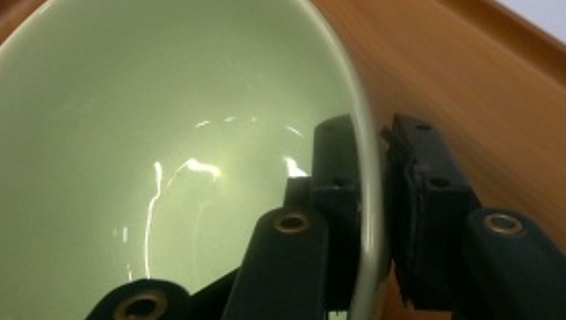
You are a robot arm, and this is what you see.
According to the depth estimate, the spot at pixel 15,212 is 171mm from the camera.
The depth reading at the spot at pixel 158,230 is 185mm.
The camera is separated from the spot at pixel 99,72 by 170mm.
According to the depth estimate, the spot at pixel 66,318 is 172mm from the camera.
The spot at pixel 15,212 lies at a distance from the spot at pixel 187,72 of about 79mm.
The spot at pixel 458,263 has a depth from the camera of 71mm.
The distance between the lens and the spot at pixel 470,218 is 70mm.
